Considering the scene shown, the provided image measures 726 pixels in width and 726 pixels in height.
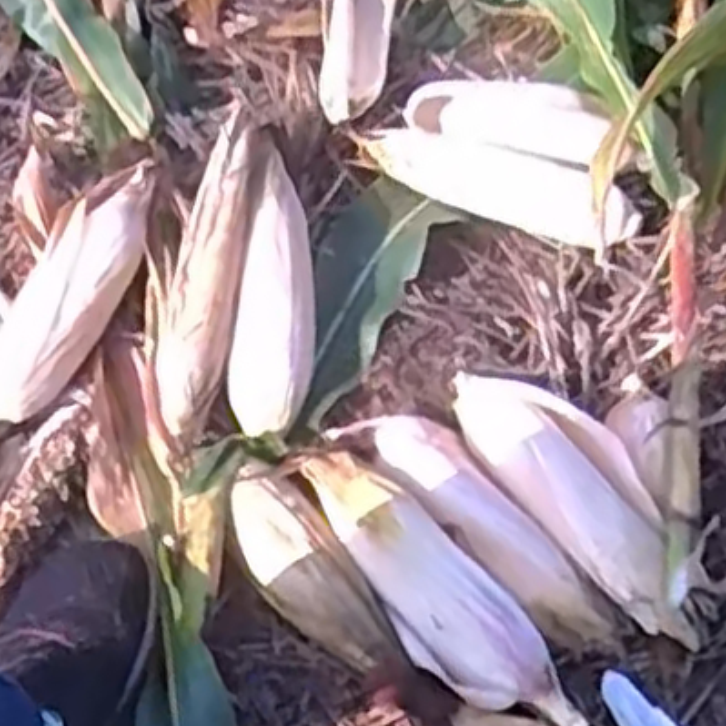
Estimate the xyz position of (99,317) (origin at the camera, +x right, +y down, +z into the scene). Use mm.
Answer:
(-212, -36, 974)

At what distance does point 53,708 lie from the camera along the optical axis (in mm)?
742

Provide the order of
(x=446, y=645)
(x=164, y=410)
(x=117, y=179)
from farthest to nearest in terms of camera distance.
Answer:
1. (x=117, y=179)
2. (x=164, y=410)
3. (x=446, y=645)

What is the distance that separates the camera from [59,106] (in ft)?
3.669

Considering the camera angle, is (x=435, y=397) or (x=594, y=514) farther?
(x=435, y=397)

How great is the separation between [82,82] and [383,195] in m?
0.306

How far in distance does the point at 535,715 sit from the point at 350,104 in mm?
549

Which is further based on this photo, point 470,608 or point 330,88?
point 330,88

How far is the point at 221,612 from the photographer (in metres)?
0.855

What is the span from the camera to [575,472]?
2.874 feet

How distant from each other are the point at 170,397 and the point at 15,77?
41.9cm

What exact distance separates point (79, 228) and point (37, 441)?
0.579ft

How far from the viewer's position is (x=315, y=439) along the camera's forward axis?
90.0 centimetres

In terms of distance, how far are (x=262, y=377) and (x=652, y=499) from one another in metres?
0.295

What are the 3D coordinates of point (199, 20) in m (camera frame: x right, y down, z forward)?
(-0.161, -0.334, 1.211)

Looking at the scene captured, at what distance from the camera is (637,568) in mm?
830

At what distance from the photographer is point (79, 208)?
3.208 feet

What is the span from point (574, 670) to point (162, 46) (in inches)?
25.89

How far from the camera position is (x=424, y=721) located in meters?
0.798

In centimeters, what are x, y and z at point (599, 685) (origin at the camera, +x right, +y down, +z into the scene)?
(15.9, 21.8, 82.8)

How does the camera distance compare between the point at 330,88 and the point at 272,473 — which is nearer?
the point at 272,473

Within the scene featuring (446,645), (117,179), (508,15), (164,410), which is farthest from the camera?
(508,15)

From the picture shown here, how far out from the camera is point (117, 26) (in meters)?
1.145
